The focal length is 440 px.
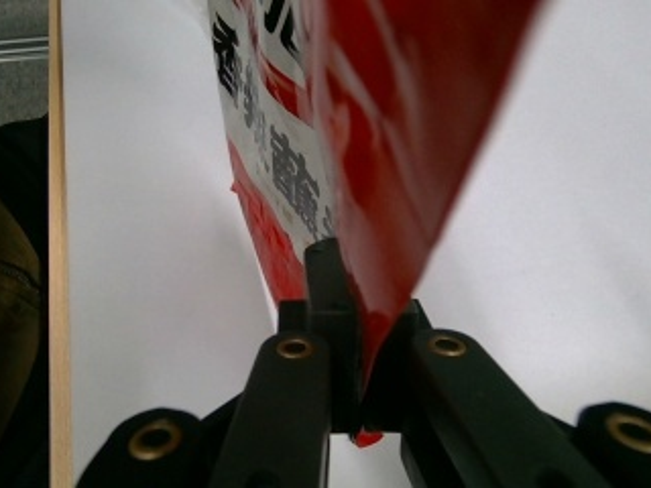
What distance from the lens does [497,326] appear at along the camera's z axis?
0.801ft

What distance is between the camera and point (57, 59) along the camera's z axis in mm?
307

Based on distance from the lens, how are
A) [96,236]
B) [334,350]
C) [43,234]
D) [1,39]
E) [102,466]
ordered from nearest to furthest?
[102,466]
[334,350]
[96,236]
[43,234]
[1,39]

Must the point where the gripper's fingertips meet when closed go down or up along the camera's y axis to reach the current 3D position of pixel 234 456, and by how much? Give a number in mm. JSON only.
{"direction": "down", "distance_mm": 18}

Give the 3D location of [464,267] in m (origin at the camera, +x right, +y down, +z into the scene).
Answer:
(0.080, 0.013, 0.259)

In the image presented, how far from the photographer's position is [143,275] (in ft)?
0.769

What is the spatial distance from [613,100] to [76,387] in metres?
0.401

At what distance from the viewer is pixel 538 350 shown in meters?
0.240

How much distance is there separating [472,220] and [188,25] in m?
0.250

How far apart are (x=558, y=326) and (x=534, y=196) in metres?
0.086

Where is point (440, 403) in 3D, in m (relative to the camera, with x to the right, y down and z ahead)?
(0.016, 0.022, 0.062)

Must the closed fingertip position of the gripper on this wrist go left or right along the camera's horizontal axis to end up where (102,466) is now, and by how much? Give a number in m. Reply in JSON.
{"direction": "left", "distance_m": 0.030}

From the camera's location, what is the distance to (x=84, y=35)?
312 millimetres

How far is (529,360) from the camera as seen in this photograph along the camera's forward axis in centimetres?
23.7

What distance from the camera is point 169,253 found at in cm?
24.2

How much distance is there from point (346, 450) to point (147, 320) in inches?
4.64

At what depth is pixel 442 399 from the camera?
0.062m

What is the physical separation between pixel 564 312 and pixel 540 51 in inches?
8.66

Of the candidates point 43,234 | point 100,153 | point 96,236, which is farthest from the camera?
point 43,234

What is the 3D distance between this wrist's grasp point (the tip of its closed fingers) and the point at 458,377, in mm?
51

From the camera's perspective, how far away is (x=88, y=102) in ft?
0.933

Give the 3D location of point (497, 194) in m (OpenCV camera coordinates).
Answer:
(0.109, -0.032, 0.286)

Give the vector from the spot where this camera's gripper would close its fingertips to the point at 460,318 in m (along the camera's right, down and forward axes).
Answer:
(0.070, 0.034, 0.131)

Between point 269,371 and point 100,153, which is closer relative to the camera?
point 269,371

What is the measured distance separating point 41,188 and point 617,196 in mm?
419

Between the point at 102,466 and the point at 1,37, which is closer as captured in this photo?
the point at 102,466
